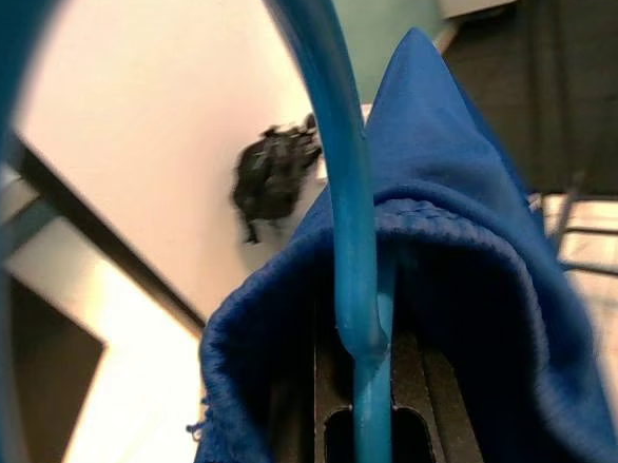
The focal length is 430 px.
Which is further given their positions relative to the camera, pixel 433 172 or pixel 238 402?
pixel 433 172

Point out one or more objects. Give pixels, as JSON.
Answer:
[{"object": "blue plastic hanger", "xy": [342, 185]}]

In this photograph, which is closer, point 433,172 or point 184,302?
point 433,172

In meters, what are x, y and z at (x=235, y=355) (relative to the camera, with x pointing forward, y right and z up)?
(0.071, -0.012, -0.021)

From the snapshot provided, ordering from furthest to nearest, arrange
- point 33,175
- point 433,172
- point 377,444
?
point 33,175
point 433,172
point 377,444

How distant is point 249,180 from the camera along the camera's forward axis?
3.224 ft

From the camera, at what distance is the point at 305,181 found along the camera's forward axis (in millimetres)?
1005

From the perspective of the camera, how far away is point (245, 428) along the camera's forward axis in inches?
2.66

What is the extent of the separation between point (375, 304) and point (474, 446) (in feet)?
0.081

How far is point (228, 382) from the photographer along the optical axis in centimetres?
7.0

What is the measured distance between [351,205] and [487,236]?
28 millimetres

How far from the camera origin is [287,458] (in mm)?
62

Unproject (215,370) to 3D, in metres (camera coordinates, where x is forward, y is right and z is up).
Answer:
(0.070, -0.015, -0.023)

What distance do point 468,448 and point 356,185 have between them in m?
0.041

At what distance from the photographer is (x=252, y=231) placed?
1115 millimetres

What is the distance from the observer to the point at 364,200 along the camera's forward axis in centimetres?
6.0

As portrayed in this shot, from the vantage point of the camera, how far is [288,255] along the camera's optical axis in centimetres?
7.2

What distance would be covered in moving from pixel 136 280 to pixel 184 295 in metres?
0.127
